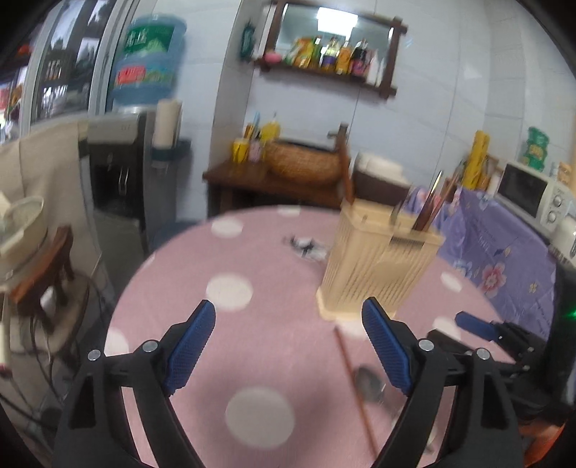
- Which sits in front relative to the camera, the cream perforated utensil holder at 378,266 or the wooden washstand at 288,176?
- That would be the cream perforated utensil holder.
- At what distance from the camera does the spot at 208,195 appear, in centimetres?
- It's roughly 92.4 cm from the lens.
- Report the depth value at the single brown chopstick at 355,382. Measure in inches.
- Close to 8.5 in.
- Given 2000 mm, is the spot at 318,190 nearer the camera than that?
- Yes.
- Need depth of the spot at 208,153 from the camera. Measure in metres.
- Somewhere near 0.831 m.
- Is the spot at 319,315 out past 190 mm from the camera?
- Yes.
